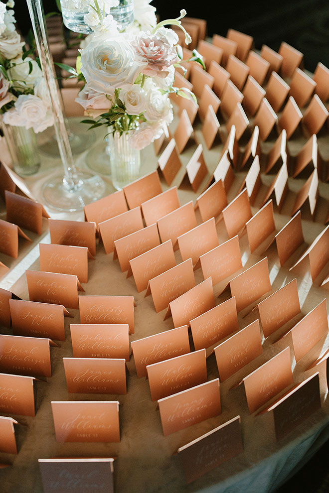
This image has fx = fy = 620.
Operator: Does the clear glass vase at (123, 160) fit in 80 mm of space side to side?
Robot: Yep.
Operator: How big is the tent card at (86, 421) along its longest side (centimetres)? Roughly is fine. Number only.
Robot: 9
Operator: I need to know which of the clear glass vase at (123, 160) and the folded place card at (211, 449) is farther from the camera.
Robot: clear glass vase
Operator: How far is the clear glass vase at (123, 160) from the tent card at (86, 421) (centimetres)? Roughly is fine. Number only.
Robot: 51
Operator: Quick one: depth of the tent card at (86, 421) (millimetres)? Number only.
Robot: 849
